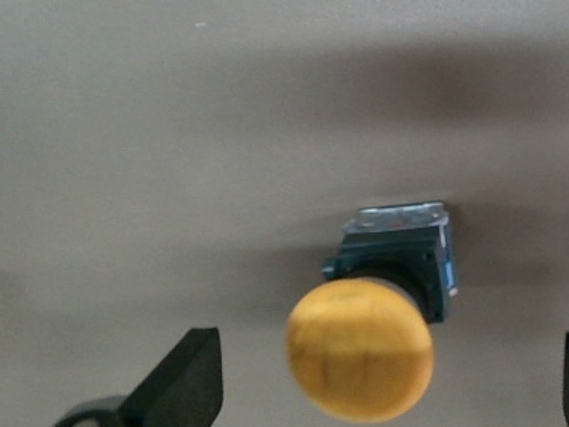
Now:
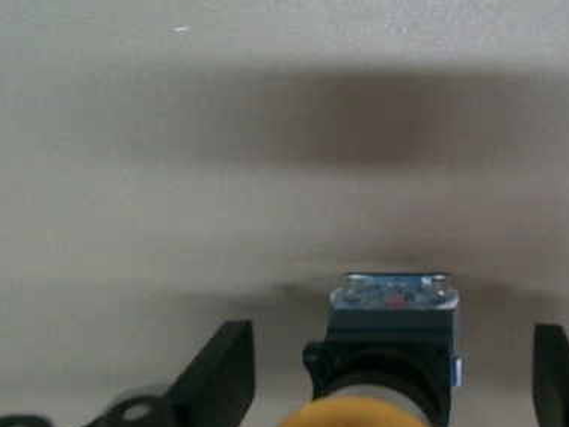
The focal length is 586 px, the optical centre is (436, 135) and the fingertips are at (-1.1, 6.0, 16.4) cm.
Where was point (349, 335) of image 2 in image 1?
[357, 250]
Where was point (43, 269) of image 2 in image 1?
[123, 230]
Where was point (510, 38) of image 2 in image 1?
out of view
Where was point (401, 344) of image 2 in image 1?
[397, 253]
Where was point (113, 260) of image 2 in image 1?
[176, 217]
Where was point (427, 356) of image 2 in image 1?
[419, 260]
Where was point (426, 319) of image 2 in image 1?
[419, 234]
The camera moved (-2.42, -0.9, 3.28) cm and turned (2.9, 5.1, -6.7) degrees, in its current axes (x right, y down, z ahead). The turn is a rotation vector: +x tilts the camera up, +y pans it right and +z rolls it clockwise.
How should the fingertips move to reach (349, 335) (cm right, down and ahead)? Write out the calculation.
Match in image 1: (357, 250)
Lens distortion: small
With the camera's turn undone = (357, 250) rotated by (-2.9, -5.1, 6.7) degrees = (287, 270)
Disparity in y = 270 - 335 = -65 px
Pixels from centre = 270 - 135 = 135 px
Depth = (focal length × move down - pixels from centre × move ahead) / disparity = (586 × (-0.9) - 135 × 3.28) / (-65) = (-527.4 - 442.8) / (-65) = -970.2 / (-65) = 14.9 cm
Right of the camera = (x - centre x) × depth / focal length = (349 - 436) × 14.9 / 586 = -2.2 cm
Down from the camera = (y - centre y) × depth / focal length = (335 - 135) × 14.9 / 586 = 5.1 cm
Offset = (right, down, depth) - fingertips = (-2.2, 5.1, 14.9) - (-1.1, 6.0, 16.4) = (-1.1, -0.9, -1.5) cm
Would closing now pinch that exact spot? maybe
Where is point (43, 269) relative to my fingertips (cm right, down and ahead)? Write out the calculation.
Match in image 1: (123, 230)
Lens distortion: small
With the camera's turn undone = (123, 230) rotated by (-2.9, -5.1, 6.7) degrees = (38, 224)
Disparity in y = 224 - 269 = -45 px
Pixels from centre = 224 - 135 = 89 px
Depth = (focal length × move down - pixels from centre × move ahead) / disparity = (586 × (-0.9) - 89 × 3.28) / (-45) = (-527.4 - 291.92) / (-45) = -819.32 / (-45) = 18.2 cm
Right of the camera ≈ -12.4 cm
Down from the camera ≈ 4.2 cm
Offset = (right, down, depth) - fingertips = (-12.4, 4.2, 18.2) - (-1.1, 6.0, 16.4) = (-11.3, -1.8, 1.8) cm
Would closing now pinch that exact spot? no
